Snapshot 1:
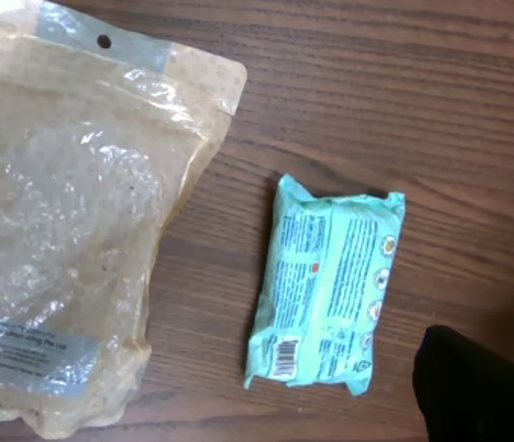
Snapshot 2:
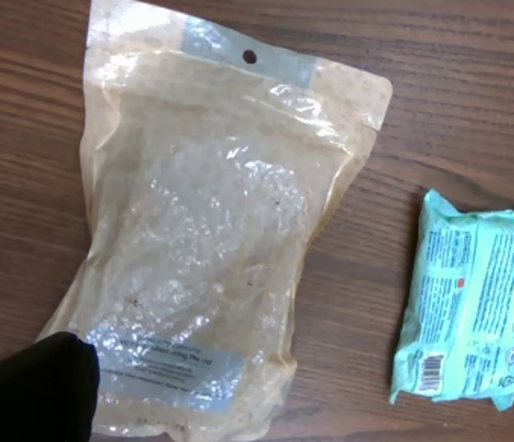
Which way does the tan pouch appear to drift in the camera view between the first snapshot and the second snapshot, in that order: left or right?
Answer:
Right
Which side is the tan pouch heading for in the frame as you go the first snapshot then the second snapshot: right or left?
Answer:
Right
